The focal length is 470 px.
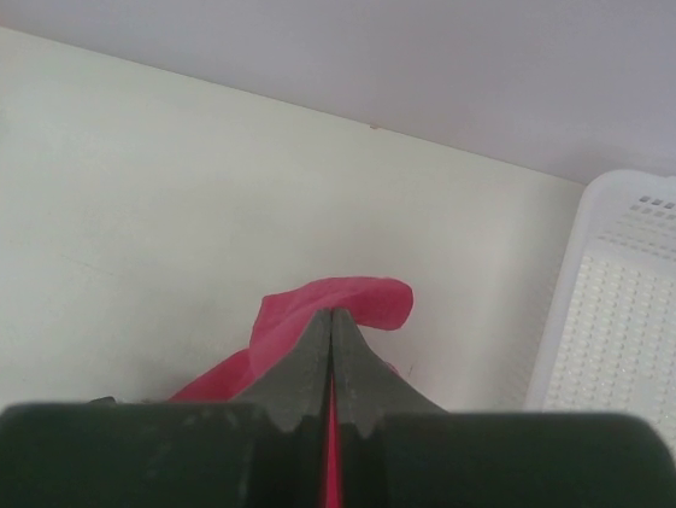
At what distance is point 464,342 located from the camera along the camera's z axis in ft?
1.558

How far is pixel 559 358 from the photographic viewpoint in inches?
18.33

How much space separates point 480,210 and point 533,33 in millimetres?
204

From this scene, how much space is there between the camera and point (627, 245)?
47.7 centimetres

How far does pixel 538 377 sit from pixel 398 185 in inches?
9.93

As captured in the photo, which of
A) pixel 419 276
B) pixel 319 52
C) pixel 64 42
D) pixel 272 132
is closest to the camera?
pixel 319 52

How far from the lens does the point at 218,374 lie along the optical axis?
448 millimetres

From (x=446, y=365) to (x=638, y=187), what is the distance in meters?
0.233

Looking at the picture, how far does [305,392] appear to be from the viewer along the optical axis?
0.084 meters

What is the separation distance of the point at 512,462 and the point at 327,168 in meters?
0.519

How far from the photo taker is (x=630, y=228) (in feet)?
1.486

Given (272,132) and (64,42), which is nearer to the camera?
(272,132)

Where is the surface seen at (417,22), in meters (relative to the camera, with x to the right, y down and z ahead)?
(0.061, -0.178, 0.369)

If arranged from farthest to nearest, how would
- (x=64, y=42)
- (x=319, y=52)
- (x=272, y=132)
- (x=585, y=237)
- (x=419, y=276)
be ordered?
1. (x=64, y=42)
2. (x=272, y=132)
3. (x=419, y=276)
4. (x=319, y=52)
5. (x=585, y=237)

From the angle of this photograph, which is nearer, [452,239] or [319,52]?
[319,52]

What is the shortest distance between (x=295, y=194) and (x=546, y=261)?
27.8cm

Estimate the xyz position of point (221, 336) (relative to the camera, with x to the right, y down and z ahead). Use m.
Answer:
(-0.124, 0.087, 0.495)

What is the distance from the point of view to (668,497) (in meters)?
0.030

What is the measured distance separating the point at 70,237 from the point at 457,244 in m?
0.440

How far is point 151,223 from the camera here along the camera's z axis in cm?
53.7

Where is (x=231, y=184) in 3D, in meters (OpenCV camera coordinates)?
(-0.122, -0.080, 0.542)

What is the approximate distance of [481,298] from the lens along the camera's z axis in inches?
19.12

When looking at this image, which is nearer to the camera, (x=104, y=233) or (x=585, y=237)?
(x=585, y=237)
